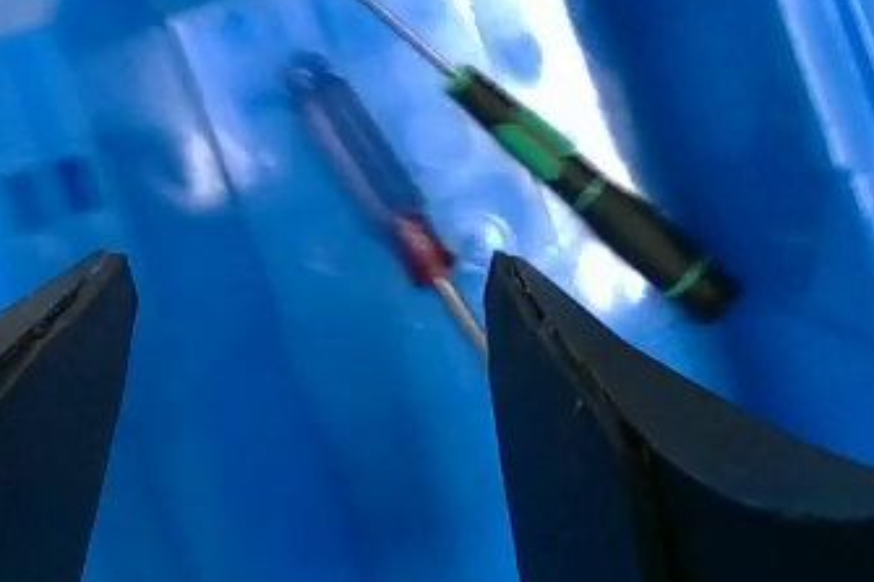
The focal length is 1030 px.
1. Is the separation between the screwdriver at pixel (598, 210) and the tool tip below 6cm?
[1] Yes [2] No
2
